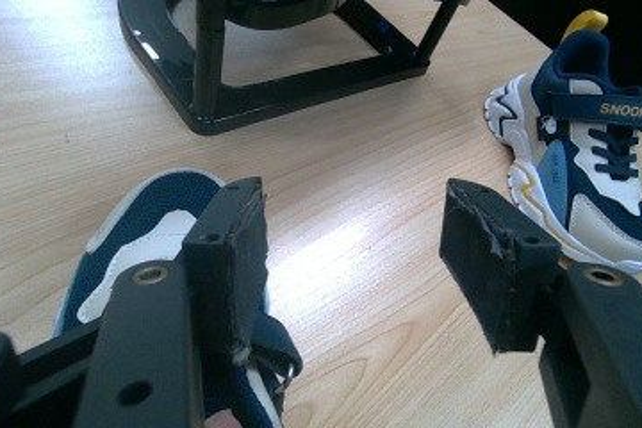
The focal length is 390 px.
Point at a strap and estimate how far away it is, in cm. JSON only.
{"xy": [635, 111], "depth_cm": 28.4}
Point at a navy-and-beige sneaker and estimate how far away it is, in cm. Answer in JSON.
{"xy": [569, 120], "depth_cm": 30.6}
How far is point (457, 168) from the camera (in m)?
0.335
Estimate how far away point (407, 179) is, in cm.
30.7
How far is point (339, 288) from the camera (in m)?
0.234
